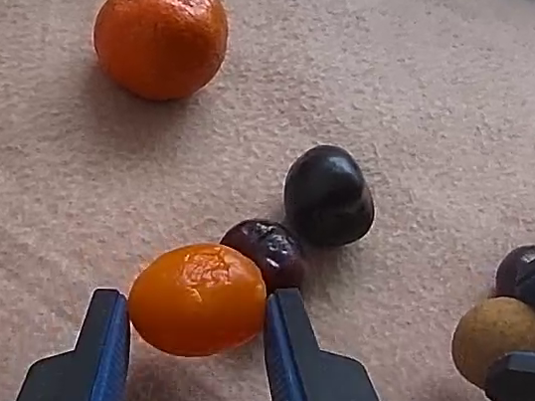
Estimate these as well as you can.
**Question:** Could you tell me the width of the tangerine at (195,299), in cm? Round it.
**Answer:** about 3 cm

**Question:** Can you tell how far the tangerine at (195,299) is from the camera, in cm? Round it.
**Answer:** about 11 cm

